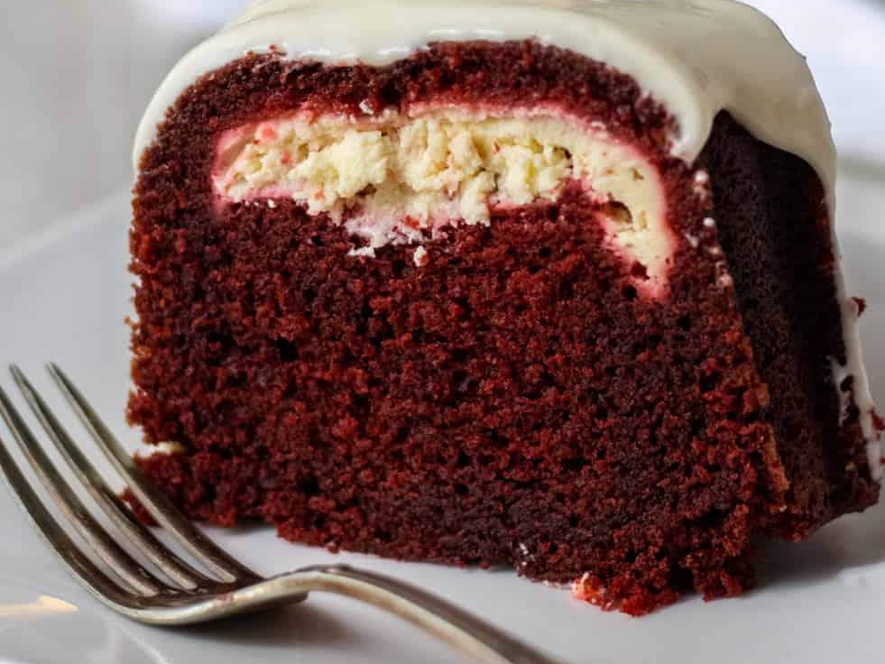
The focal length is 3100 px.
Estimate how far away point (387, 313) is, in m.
0.369
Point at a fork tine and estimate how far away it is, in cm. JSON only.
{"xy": [150, 489], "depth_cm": 37.2}
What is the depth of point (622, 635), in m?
0.344
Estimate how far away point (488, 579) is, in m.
0.361
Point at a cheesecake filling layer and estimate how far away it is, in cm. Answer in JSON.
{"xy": [445, 172], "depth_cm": 36.3}
